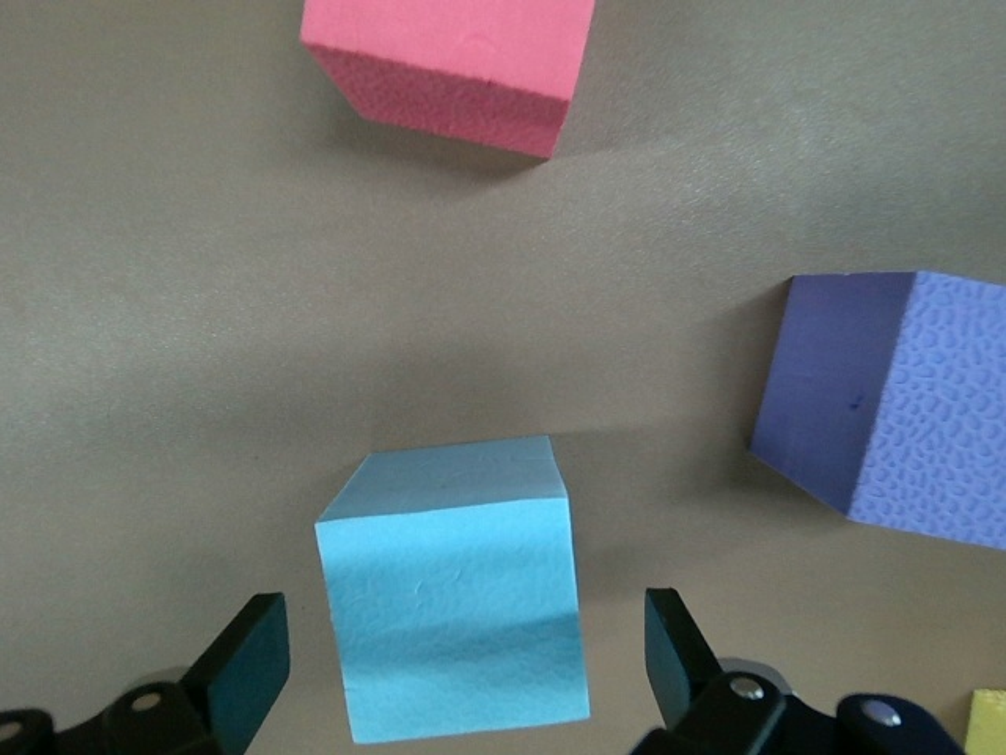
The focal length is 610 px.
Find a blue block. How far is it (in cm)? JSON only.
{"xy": [445, 543], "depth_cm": 14.2}
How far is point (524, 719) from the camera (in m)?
0.148
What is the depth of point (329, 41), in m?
0.128
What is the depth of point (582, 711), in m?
0.148
